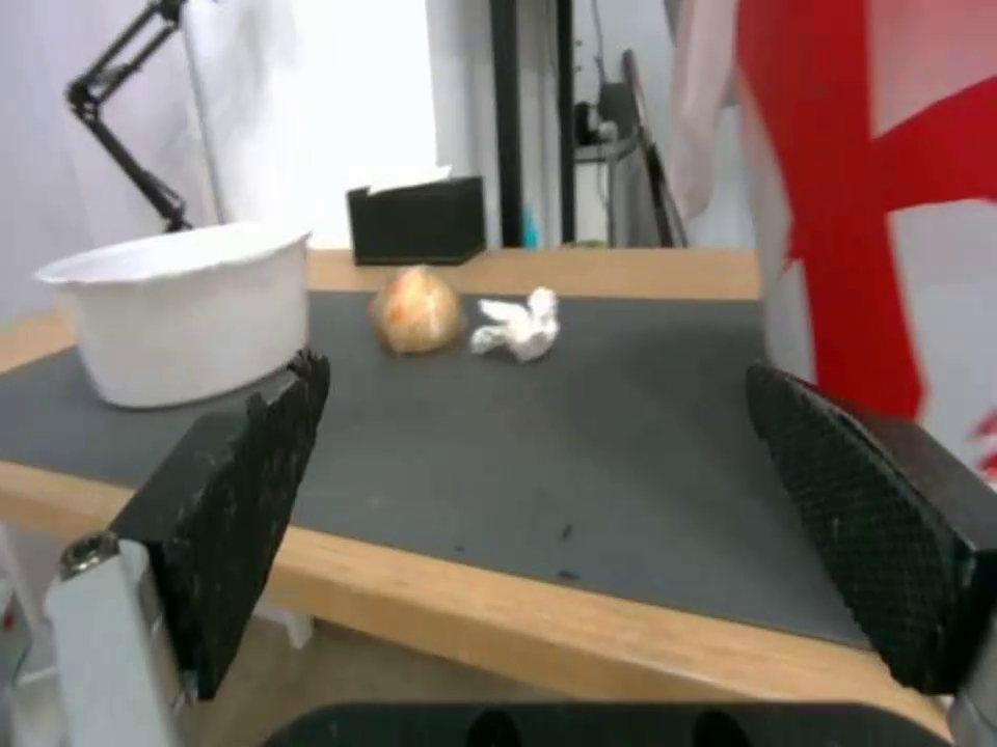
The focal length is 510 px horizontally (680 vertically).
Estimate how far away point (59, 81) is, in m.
1.08
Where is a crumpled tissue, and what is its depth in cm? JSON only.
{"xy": [515, 327], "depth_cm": 45.0}
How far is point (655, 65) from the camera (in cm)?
259.0
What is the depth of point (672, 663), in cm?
21.3
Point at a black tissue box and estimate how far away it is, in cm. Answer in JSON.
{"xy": [415, 219], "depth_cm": 86.0}
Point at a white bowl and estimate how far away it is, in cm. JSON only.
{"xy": [178, 312], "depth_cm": 40.8}
